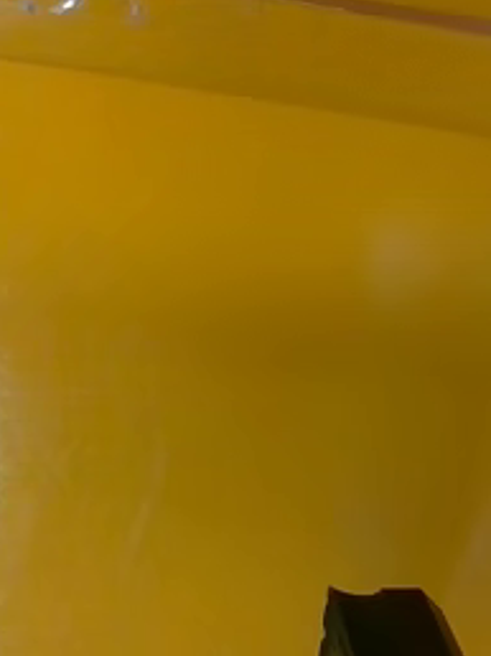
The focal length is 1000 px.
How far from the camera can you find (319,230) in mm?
227

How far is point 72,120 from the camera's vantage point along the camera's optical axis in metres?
0.21

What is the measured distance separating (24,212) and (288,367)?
2.87 inches

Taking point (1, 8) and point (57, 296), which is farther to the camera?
point (57, 296)

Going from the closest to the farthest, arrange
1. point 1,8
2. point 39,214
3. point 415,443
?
point 1,8 < point 39,214 < point 415,443

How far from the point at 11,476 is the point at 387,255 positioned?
107mm

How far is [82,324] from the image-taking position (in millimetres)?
233

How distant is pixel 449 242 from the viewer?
9.15 inches

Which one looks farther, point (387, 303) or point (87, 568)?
point (87, 568)

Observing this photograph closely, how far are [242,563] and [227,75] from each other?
162mm

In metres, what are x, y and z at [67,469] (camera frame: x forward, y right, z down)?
(0.253, -0.044, 0.035)

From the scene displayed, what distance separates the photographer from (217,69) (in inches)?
5.57

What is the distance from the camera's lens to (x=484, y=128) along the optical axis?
0.15m

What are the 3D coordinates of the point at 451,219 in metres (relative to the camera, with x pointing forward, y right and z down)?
(0.229, 0.045, -0.024)

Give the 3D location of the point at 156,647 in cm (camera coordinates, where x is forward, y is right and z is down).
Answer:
(28.5, -2.5, 8.5)

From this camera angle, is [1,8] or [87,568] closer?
[1,8]

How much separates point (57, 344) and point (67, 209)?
0.04 metres

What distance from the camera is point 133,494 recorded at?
25.9 centimetres

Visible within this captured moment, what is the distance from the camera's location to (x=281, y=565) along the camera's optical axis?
0.902 feet

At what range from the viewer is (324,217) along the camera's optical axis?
8.89 inches

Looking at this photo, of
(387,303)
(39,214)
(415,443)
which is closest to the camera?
(39,214)
